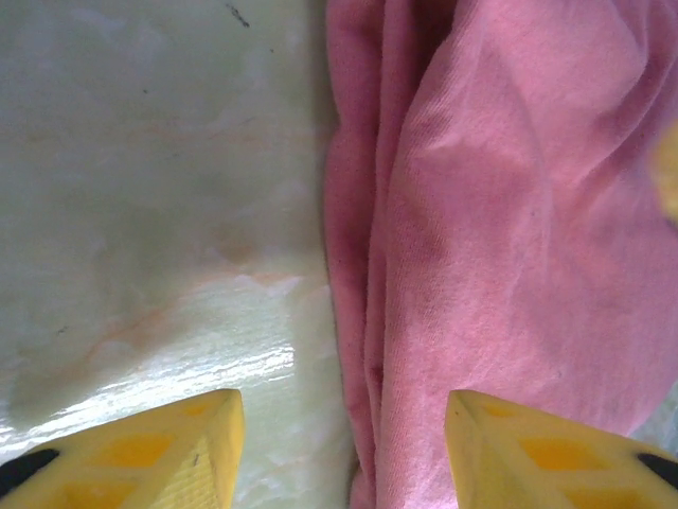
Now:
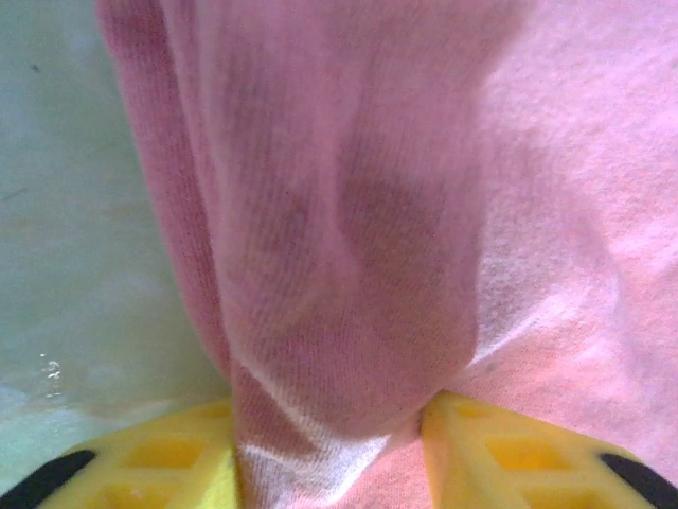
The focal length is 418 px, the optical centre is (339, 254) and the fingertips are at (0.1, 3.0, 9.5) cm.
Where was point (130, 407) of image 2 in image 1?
[279, 279]
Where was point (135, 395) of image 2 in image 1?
[283, 270]
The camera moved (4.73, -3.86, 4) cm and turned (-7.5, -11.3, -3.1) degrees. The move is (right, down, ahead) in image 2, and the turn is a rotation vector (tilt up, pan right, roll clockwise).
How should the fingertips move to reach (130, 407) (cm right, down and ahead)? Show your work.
Same point in image 1: (279, 279)
Lens distortion: small
Without the rotation = (279, 279) rotated by (7.5, 11.3, 3.1) degrees = (362, 223)
Disparity in x = 362 - 130 = 232 px
Pixels from centre = 362 - 339 = 23 px
Depth = (focal length × move right - pixels from centre × move ahead) / disparity = (418 × 4.73 - 23 × 4) / 232 = (1977.14 - 92) / 232 = 1885.14 / 232 = 8.1 cm
Right of the camera = (x - centre x) × depth / focal length = (130 - 339) × 8.1 / 418 = -4.0 cm
Down from the camera = (y - centre y) × depth / focal length = (407 - 254) × 8.1 / 418 = 3.0 cm
Offset = (right, down, depth) - fingertips = (-4.0, 3.0, 8.1) - (0.1, 3.0, 9.5) = (-4.1, 0.0, -1.4) cm
If I closed now, would that point be between the fingertips? maybe
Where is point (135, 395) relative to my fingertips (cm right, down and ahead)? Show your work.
Same point in image 1: (283, 270)
Lens distortion: small
Without the rotation = (283, 270) rotated by (7.5, 11.3, 3.1) degrees = (367, 214)
Disparity in x = 367 - 135 = 232 px
Pixels from centre = 367 - 339 = 28 px
Depth = (focal length × move right - pixels from centre × move ahead) / disparity = (418 × 4.73 - 28 × 4) / 232 = (1977.14 - 112) / 232 = 1865.14 / 232 = 8.0 cm
Right of the camera = (x - centre x) × depth / focal length = (135 - 339) × 8.0 / 418 = -3.9 cm
Down from the camera = (y - centre y) × depth / focal length = (395 - 254) × 8.0 / 418 = 2.7 cm
Offset = (right, down, depth) - fingertips = (-3.9, 2.7, 8.0) - (0.1, 3.0, 9.5) = (-4.0, -0.3, -1.5) cm
If I closed now, would that point be between the fingertips? maybe
